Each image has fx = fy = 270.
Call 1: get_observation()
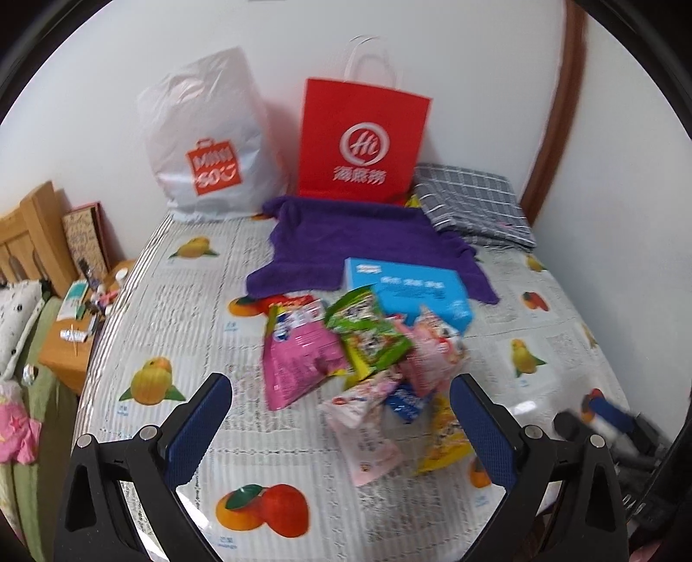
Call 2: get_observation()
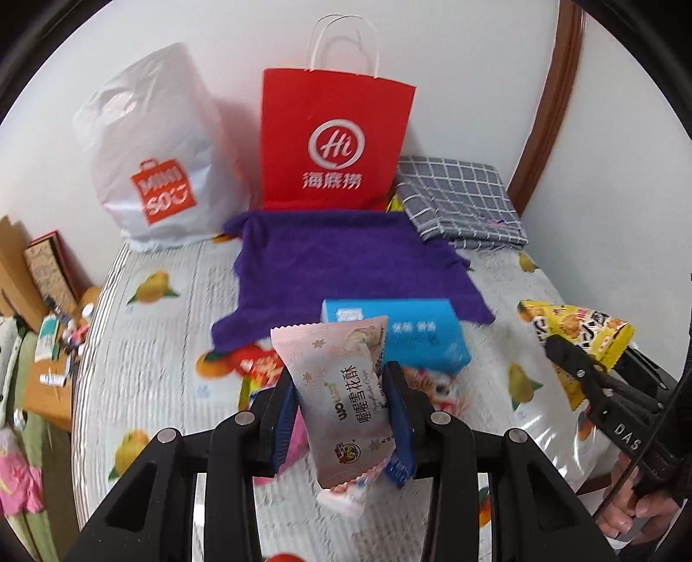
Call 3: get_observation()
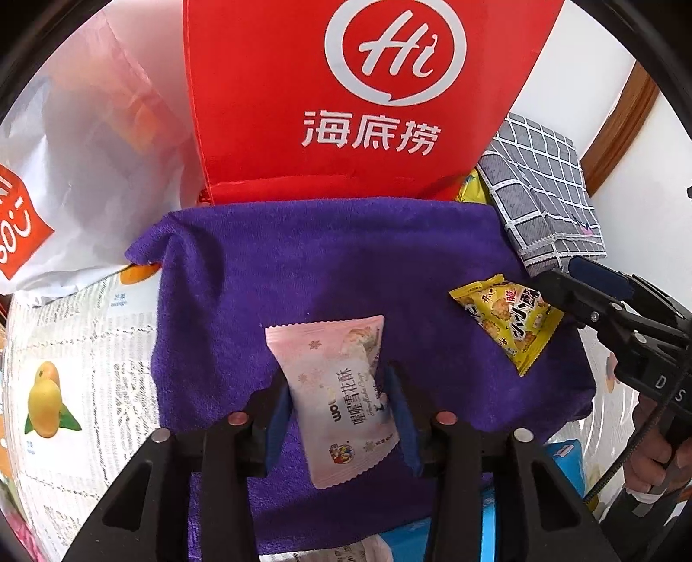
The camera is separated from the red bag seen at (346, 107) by 0.128 m.
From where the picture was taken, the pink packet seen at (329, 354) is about 0.102 m away.
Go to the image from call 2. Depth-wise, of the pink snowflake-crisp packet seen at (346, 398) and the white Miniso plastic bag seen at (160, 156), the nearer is the pink snowflake-crisp packet.
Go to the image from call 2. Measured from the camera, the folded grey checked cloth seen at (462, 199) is 0.515 m away.
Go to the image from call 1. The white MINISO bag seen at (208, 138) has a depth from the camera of 0.332 m.
